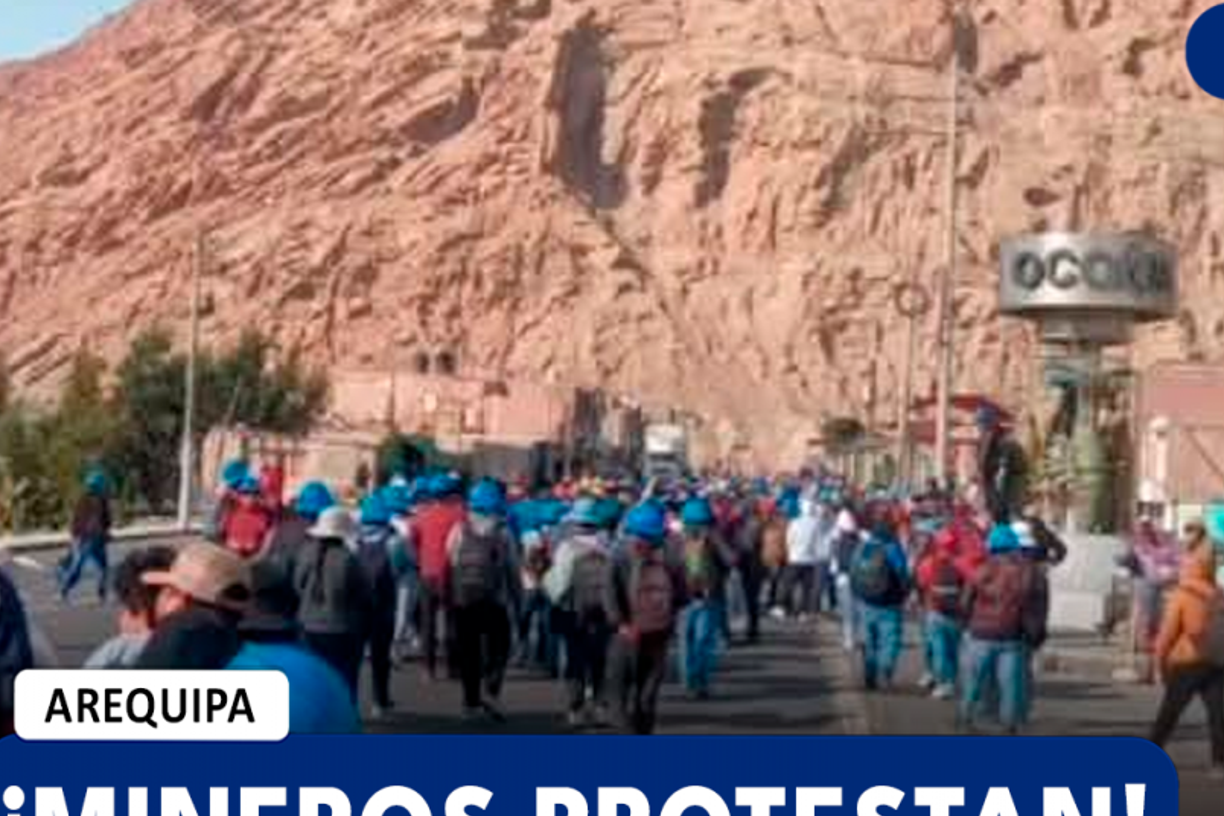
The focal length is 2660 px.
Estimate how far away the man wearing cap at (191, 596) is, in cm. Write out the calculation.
Opposite edges: (192, 540), (191, 669)
Real size ≈ 30.6 cm
Size in the image = √((192 - 191)² + (669 - 540)²) = 129 px
Distance from the camera = focal length · real size / size in the image = 2660 · 30.6 / 129 = 631.0 cm
